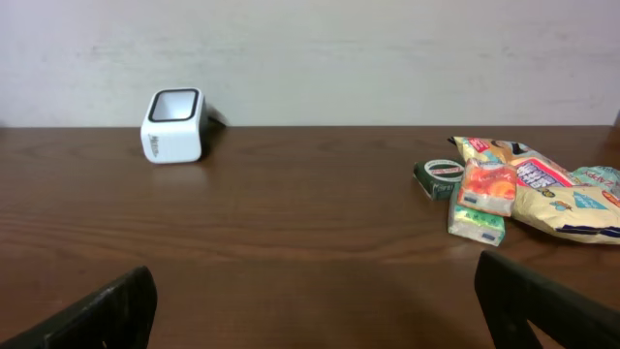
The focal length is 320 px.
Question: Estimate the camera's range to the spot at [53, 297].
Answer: Close to 287 mm.

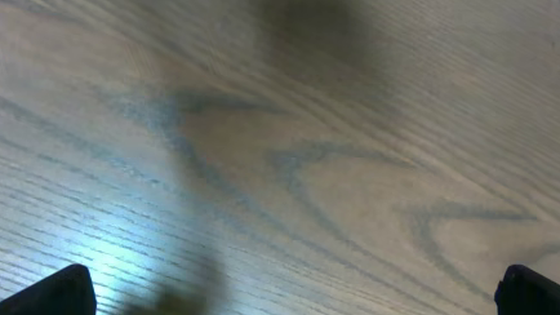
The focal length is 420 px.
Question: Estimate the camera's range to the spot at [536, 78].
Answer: Close to 332 mm.

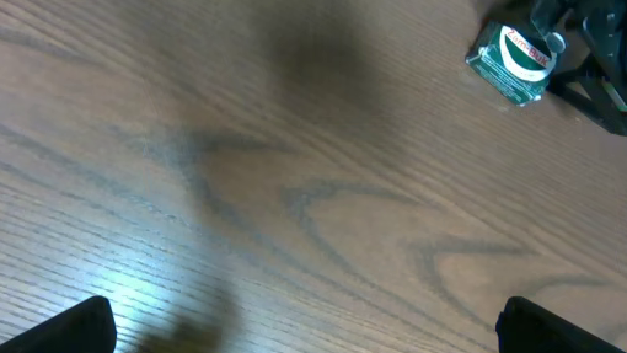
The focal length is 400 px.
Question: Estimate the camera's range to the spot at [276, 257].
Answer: Close to 279 mm.

